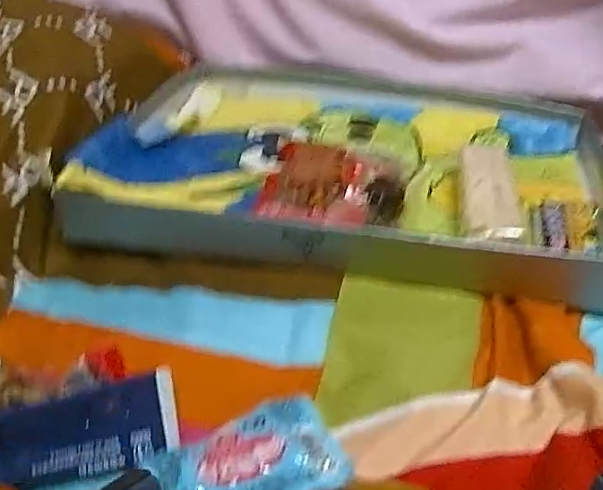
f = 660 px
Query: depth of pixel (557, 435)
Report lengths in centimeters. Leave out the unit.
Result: 29
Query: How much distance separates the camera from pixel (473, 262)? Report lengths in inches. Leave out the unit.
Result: 14
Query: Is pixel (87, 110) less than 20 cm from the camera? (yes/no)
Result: no
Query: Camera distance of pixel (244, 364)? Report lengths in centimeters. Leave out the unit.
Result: 34
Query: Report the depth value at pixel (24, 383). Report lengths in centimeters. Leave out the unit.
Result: 29
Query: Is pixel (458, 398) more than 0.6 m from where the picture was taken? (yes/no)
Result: no
